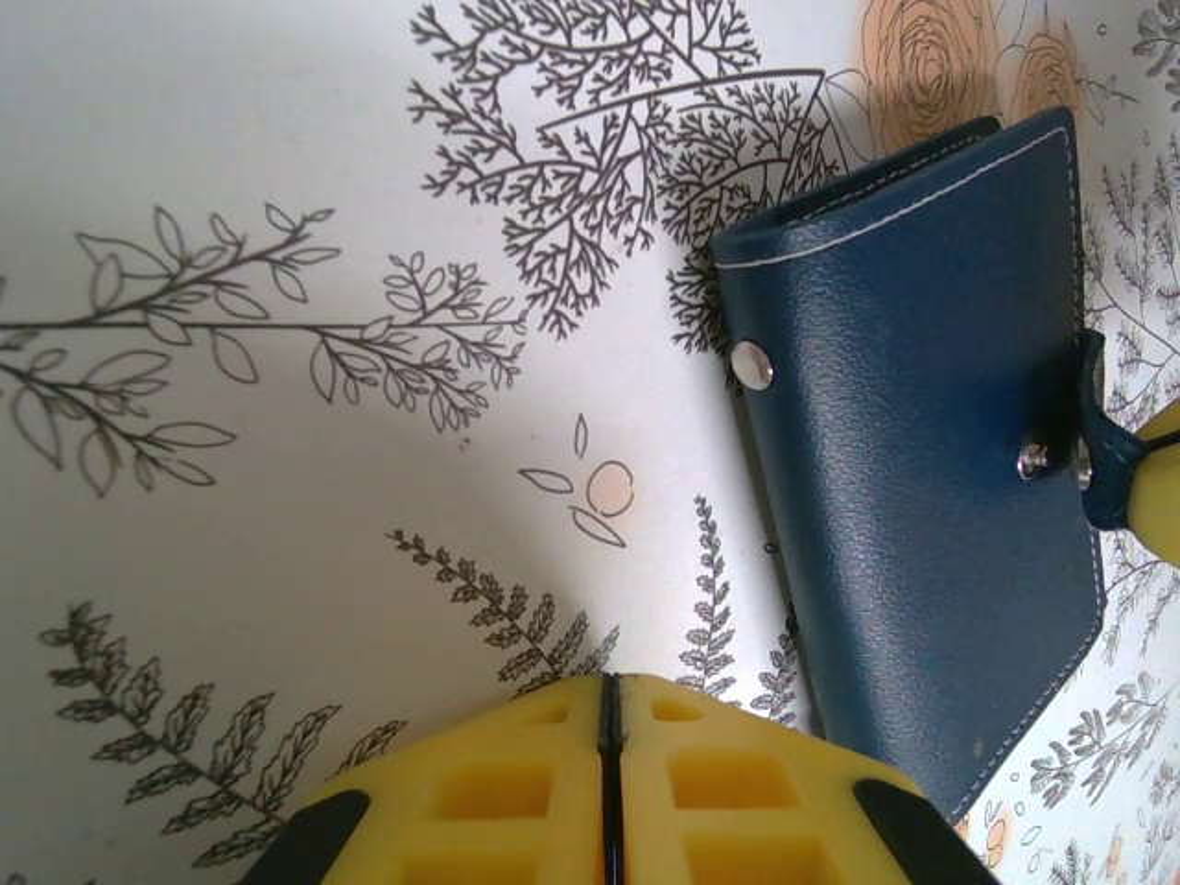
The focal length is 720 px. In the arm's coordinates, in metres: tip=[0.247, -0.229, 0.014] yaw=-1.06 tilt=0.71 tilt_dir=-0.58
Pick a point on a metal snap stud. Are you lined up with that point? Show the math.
Metal snap stud: pixel (747, 358)
Spot straight below the gripper: (601, 700)
Gap right in the picture ≈ 0.017 m
Gap up in the picture ≈ 0.044 m
Picture right, in the arm's axes = (cos(yaw), sin(yaw)) = (cos(-1.06), sin(-1.06)) = (0.489, -0.872)
Picture up, in the arm's axes = (-sin(yaw), cos(yaw)) = (0.872, 0.489)
Move = gap right · picture right + gap up · picture up = 0.017 · (0.489, -0.872) + 0.044 · (0.872, 0.489) = (0.047, 0.007) m
Target = tip + move = (0.247, -0.229) + (0.047, 0.007) = (0.294, -0.222) m
Length of the move = √(0.047² + 0.007²) = 0.048 m
Lined up (within 0.02 m)? 0.048 ≥ 0.02, so no
